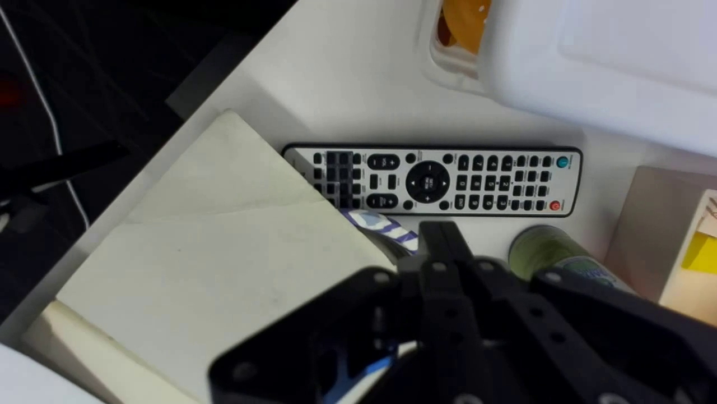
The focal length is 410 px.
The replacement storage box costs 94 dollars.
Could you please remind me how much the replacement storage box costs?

94 dollars

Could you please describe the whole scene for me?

A black gripper reaches over a pale surface where a many-buttoned device lies beside a large cream, folder-like item. A green cylindrical object and an open box with something yellow inside are to the right, and white plastic items are at the top. The area to the upper left is dark, with a pale cable running through it.

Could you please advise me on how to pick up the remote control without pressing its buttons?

Grip it by its long side edges.

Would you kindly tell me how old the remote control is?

Sorry, I can't tell its age from the photo.

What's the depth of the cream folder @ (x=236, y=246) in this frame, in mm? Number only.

268

